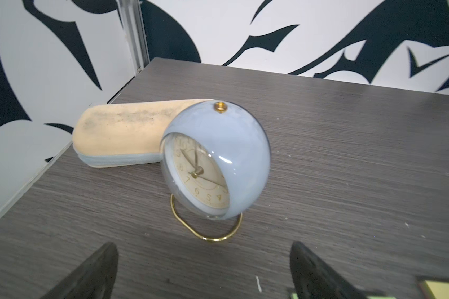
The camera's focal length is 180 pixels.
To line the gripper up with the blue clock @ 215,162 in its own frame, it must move 3.5 centimetres up.
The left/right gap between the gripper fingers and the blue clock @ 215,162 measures 1.0 centimetres right.
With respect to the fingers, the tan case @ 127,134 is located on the left.
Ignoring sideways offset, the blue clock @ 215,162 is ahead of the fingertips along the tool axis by 3.1 centimetres.
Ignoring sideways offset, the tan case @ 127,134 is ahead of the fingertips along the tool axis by 10.7 centimetres.
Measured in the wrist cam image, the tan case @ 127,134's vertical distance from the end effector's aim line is 2.2 centimetres up.
